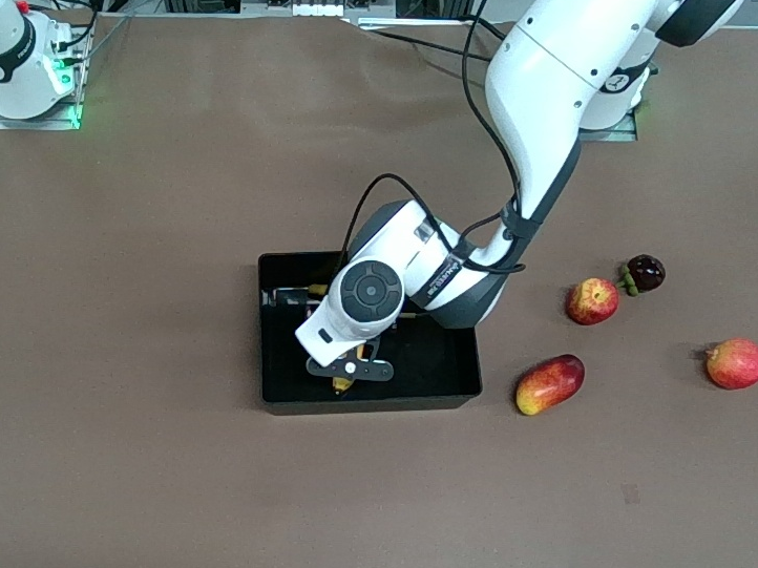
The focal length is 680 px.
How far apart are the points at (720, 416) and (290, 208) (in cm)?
78.0
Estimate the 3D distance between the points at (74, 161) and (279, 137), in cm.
37.4
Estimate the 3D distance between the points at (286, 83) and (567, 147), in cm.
71.0
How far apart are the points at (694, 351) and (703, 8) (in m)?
0.606
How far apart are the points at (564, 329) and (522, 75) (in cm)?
55.1
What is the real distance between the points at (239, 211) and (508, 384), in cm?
54.4
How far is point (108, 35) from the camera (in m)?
1.316
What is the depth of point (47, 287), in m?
1.155
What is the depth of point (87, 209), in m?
1.207
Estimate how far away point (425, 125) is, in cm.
126.0
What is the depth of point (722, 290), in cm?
115.6
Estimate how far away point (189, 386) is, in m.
1.102
